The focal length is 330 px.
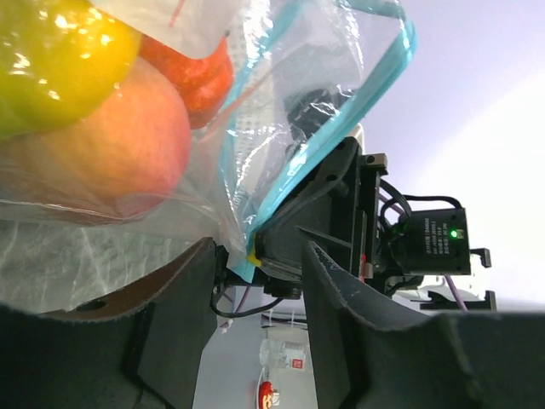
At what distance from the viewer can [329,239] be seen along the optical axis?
201 millimetres

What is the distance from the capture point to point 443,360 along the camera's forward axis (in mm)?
35

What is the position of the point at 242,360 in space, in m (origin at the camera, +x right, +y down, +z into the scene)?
(-0.057, 0.304, 0.654)

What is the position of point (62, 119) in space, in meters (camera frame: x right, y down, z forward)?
(-0.060, -0.025, 0.094)

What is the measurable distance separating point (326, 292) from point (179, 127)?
0.276 feet

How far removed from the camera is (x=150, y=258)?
32.6 cm

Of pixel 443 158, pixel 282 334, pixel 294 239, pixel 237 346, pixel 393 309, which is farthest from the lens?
pixel 282 334

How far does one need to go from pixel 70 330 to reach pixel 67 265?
21.1 centimetres

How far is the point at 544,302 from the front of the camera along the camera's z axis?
0.732m

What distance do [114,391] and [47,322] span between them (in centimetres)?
2.9

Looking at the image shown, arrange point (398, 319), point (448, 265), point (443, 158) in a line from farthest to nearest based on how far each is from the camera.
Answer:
point (443, 158) > point (448, 265) > point (398, 319)

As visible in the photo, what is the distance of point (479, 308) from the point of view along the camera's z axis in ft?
1.542

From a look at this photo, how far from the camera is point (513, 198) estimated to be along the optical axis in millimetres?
692

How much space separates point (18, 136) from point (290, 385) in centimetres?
87.6

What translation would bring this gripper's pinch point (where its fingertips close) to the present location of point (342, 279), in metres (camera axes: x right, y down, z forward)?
(0.027, 0.003, -0.052)

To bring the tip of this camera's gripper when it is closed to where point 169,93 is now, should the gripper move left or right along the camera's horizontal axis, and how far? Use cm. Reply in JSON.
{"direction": "left", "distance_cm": 3.2}

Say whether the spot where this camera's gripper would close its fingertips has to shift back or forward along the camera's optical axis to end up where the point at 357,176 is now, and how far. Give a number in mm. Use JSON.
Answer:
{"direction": "forward", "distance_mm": 78}

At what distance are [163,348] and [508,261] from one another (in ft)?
2.783

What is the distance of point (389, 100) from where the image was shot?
693 mm

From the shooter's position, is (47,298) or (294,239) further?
(47,298)

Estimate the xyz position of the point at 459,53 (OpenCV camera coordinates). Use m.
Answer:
(0.370, -0.302, 0.648)

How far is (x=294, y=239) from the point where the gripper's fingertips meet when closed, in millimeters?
37

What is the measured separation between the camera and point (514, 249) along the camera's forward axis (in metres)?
0.715

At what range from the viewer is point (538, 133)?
655 millimetres

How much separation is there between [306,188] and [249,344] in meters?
0.598

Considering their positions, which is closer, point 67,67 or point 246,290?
point 67,67

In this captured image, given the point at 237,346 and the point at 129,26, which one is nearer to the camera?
the point at 129,26
